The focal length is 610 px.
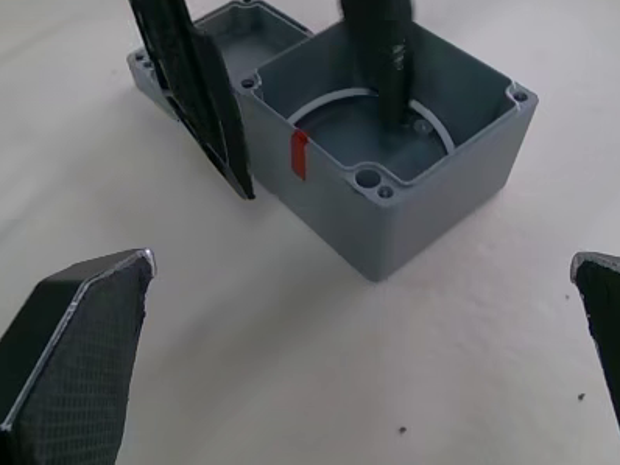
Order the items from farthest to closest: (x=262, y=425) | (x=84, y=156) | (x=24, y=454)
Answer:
(x=84, y=156)
(x=262, y=425)
(x=24, y=454)

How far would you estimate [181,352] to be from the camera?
188mm

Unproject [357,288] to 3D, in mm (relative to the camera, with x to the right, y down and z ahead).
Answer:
(16, 19, 204)

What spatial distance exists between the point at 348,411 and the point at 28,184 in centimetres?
15.1

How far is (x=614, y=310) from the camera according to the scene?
9.4cm

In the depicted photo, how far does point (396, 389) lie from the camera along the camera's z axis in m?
0.182

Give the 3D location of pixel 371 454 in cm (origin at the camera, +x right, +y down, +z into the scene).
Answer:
(1.7, 6.2, 16.9)

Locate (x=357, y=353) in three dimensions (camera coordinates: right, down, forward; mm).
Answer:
(15, 38, 190)

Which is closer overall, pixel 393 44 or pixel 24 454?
pixel 24 454

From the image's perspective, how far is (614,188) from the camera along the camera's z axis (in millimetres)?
224

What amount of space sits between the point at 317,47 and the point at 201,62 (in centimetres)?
6.0

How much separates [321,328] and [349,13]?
0.107 m

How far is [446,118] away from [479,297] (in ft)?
0.230

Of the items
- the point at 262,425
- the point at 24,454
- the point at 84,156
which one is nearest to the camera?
the point at 24,454

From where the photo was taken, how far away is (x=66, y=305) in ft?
0.238

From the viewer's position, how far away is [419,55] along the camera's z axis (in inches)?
8.78

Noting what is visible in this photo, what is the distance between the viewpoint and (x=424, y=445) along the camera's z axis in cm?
17.1

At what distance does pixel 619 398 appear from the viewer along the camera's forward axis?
0.092 metres

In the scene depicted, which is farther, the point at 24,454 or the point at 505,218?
the point at 505,218

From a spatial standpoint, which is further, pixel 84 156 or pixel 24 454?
pixel 84 156

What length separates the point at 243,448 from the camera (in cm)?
16.8

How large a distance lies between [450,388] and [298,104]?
11.9 centimetres
